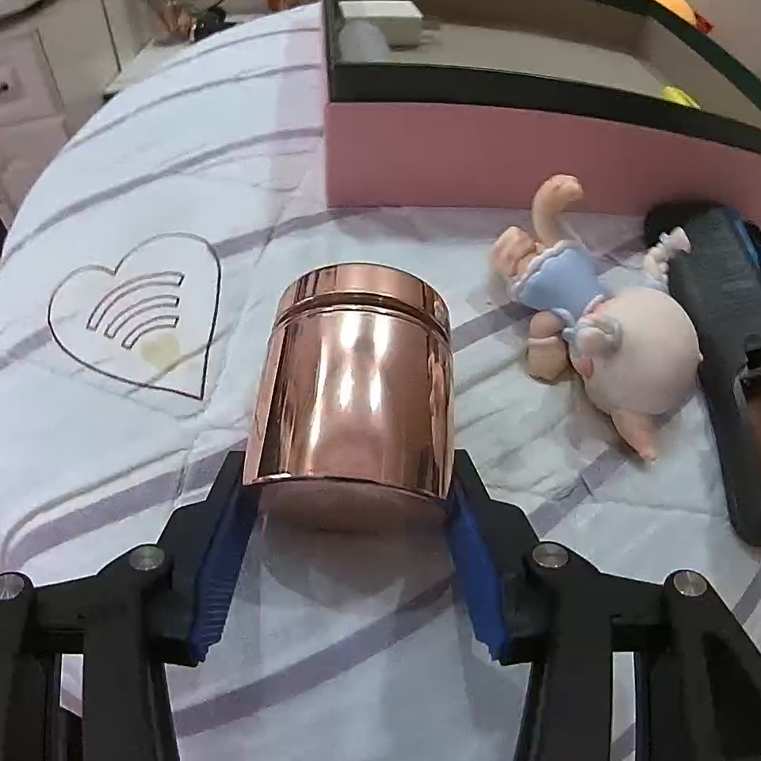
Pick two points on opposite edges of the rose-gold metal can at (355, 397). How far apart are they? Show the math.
Actual size ≈ 4.3 cm
Edge pixels: (260, 385), (452, 410)
Apparent size = sqrt((452 - 260)^2 + (410 - 385)^2) = 194 px
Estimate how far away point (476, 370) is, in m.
0.142
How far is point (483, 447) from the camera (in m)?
0.128
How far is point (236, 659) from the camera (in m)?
0.094
